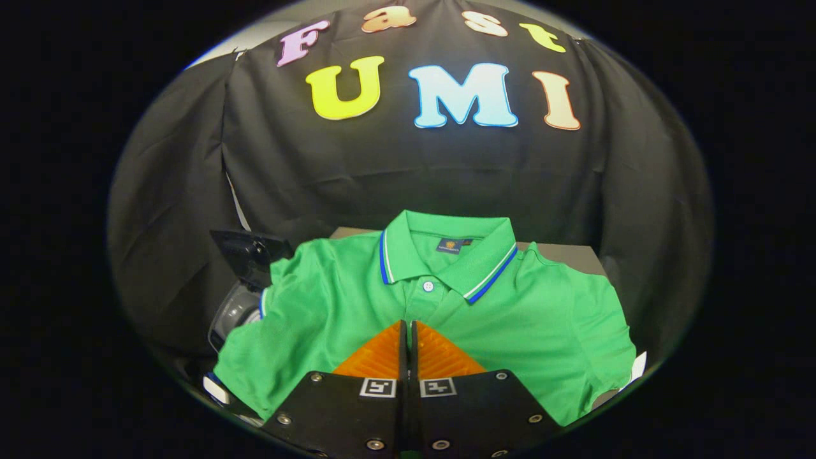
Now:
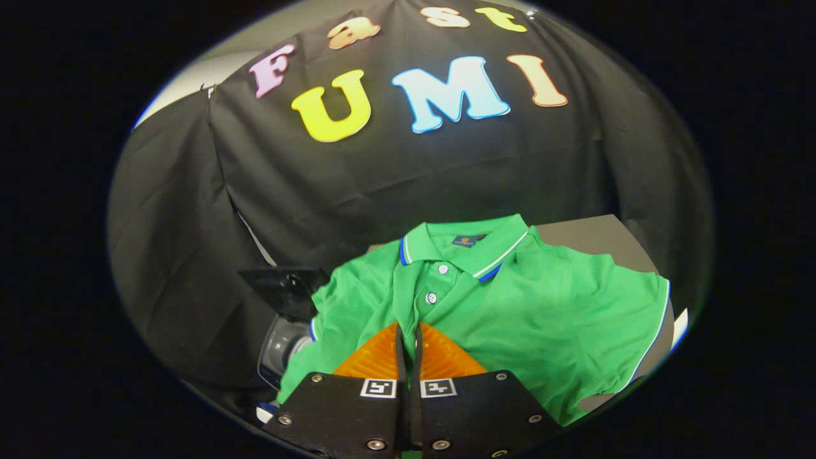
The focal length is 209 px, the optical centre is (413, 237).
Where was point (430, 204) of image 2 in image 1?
[412, 199]
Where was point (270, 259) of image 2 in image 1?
[245, 223]
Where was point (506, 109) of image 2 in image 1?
[514, 122]
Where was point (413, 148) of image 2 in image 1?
[410, 142]
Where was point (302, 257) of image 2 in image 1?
[275, 227]
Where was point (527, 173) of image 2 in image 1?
[517, 188]
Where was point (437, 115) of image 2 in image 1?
[443, 114]
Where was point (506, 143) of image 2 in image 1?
[504, 154]
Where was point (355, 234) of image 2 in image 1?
[333, 214]
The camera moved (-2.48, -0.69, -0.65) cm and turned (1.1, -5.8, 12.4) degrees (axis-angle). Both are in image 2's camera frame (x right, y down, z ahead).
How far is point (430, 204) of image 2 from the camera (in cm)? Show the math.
In image 1: (412, 199)
Lens distortion: small
Corrected for the turn = (412, 199) rotated by (-1.1, 5.8, -12.4) degrees = (425, 202)
Disparity in x = 425 - 430 = -5 px, too small to triangulate
Estimated depth ≈ 80.8 cm
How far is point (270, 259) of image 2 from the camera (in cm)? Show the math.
In image 1: (245, 223)
Lens distortion: too large to triangulate
Estimated depth ≈ 86.1 cm
